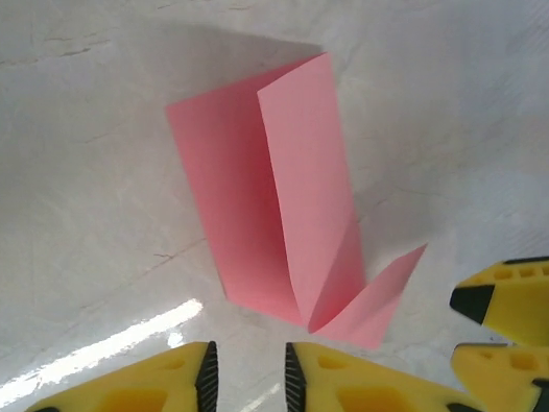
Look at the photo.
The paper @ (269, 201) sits 19.4 centimeters from the camera.
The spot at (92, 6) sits 12.8 centimeters from the camera.
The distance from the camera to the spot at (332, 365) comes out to 7.8 centimeters.
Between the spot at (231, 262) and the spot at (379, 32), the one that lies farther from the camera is the spot at (379, 32).
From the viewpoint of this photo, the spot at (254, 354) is 20.0 centimeters away.
